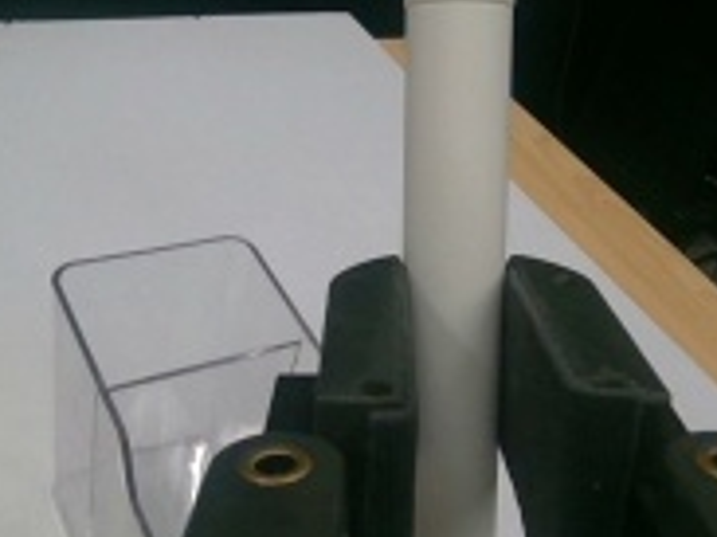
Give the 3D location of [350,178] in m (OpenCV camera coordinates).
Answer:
(-0.005, -0.053, 0.499)

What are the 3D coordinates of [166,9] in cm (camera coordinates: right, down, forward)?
(-15.1, -20.4, 67.2)

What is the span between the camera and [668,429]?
7.3 centimetres

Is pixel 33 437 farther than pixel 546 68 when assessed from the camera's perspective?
No

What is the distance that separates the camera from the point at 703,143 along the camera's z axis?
172.0cm

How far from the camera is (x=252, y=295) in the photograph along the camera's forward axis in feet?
0.860

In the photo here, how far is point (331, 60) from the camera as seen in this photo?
0.610 metres

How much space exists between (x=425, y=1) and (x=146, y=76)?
465 millimetres

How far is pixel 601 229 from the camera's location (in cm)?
55.4

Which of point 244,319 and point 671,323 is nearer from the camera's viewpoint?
point 244,319

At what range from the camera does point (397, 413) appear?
73 mm

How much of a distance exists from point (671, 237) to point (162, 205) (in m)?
1.647

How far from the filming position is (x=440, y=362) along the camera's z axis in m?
0.098

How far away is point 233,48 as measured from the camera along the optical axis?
585mm

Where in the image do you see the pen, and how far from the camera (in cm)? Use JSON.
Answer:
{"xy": [456, 197], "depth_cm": 9.5}

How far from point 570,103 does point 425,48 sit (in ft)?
5.540

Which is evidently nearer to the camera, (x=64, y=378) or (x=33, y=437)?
(x=64, y=378)

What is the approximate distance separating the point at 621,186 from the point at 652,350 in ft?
4.744

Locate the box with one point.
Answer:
(174, 374)
